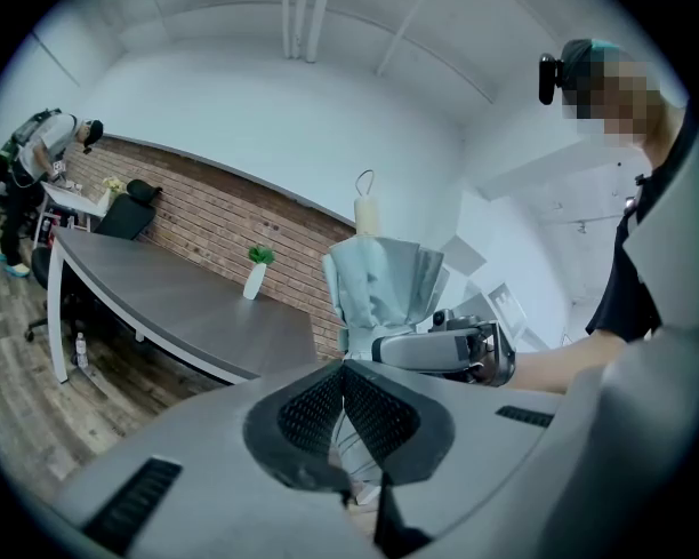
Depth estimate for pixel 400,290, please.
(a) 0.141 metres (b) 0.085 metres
a
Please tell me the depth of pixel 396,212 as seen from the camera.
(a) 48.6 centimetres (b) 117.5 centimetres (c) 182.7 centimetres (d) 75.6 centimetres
b
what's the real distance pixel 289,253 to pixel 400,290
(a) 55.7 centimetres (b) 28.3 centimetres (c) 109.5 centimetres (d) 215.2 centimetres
c
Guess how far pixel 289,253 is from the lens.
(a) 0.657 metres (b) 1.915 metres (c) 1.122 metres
c
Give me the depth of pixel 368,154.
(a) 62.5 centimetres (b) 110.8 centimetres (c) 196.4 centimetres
b
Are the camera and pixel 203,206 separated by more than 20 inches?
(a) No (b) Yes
b
